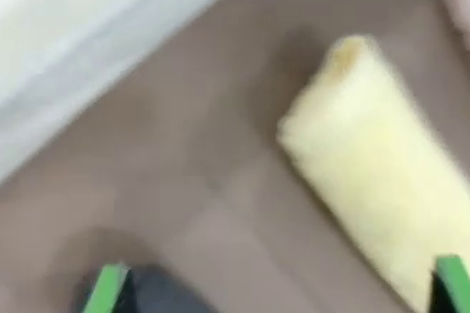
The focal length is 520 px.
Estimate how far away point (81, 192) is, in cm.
29.1
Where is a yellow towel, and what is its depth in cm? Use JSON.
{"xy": [353, 133], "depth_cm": 29.3}
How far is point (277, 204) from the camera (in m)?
0.337
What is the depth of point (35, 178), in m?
0.281
